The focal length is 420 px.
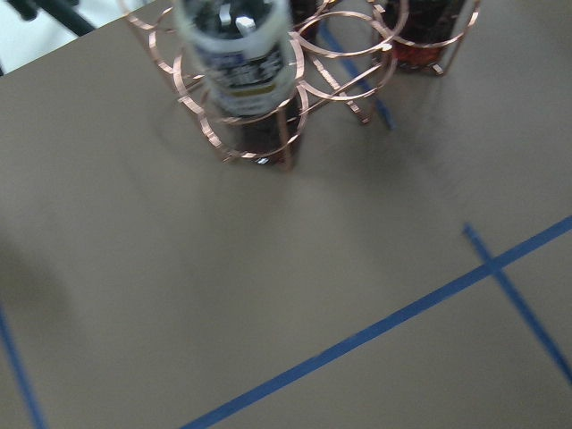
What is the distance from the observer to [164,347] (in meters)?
0.351

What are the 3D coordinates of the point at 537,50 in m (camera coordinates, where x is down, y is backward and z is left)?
(-0.157, -0.390, -0.237)

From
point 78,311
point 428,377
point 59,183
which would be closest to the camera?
point 428,377

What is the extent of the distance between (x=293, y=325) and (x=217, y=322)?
0.212ft

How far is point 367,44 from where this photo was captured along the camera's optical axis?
0.406m

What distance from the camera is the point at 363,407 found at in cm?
32.7

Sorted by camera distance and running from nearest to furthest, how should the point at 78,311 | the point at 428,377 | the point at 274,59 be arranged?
the point at 274,59 < the point at 428,377 < the point at 78,311

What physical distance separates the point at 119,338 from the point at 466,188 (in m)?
0.327

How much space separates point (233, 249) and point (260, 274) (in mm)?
33

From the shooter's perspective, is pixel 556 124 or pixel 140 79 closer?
pixel 556 124

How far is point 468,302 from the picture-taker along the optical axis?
1.114 ft

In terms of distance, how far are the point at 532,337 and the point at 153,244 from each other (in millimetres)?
326

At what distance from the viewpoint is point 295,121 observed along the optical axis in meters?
0.336

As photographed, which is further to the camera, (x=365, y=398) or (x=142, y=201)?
(x=142, y=201)

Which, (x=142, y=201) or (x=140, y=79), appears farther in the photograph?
(x=140, y=79)

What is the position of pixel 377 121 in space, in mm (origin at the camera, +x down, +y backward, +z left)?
(-88, -385, -84)

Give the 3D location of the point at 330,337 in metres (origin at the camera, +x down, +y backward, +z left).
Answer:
(0.099, -0.342, -0.036)

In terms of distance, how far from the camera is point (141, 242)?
37.5 centimetres

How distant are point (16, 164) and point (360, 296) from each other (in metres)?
0.351

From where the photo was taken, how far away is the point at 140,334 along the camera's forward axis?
0.355 metres

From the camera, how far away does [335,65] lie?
404mm

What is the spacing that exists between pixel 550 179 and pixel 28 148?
0.487 m

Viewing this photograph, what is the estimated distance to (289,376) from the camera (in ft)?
1.107
